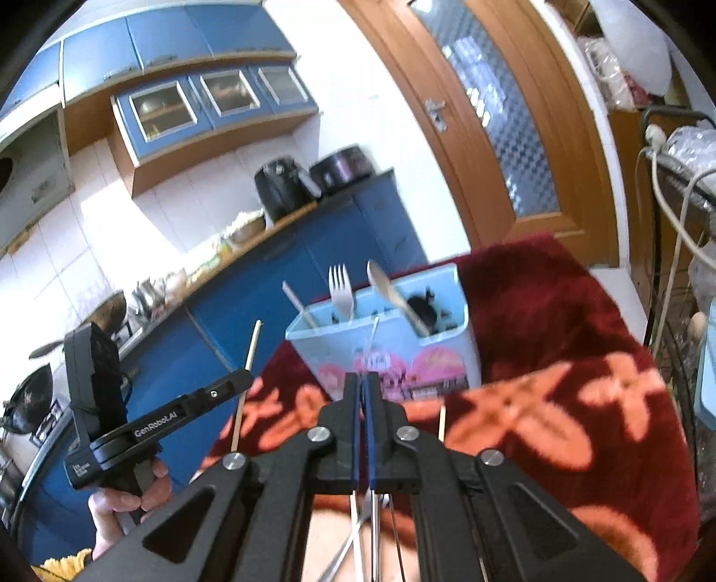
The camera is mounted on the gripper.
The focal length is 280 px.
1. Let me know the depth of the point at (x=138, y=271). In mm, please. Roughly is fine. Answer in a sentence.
It's 888 mm away.
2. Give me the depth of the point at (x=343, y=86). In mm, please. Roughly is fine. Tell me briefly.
Maybe 1146 mm.
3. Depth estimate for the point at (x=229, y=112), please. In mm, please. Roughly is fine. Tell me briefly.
Looks like 888 mm.
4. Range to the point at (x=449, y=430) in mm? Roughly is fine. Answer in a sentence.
It's about 226 mm away.
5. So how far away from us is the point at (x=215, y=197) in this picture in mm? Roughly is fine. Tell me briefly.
Around 1160 mm.
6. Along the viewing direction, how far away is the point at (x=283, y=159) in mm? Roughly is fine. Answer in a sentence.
It's about 1107 mm away.
